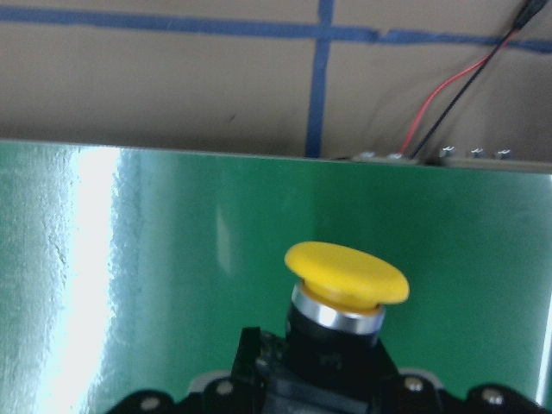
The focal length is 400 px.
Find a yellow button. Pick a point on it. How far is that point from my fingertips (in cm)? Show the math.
Where the fingertips would meet: at (308, 354), depth ≈ 16.0 cm
Yellow button: at (348, 279), depth ≈ 12.8 cm
Ahead = object depth - fingertip depth = 12.8 - 16.0 = -3.2 cm
Right of the fingertips ≈ 1.1 cm
Down from the fingertips ≈ -3.6 cm
Total distance = √(ahead² + right² + down²) = √((-3.2)² + 1.1² + (-3.6)²) = 4.9 cm
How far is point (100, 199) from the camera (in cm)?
20.0
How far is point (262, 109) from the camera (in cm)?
26.5
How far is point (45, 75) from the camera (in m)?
0.26
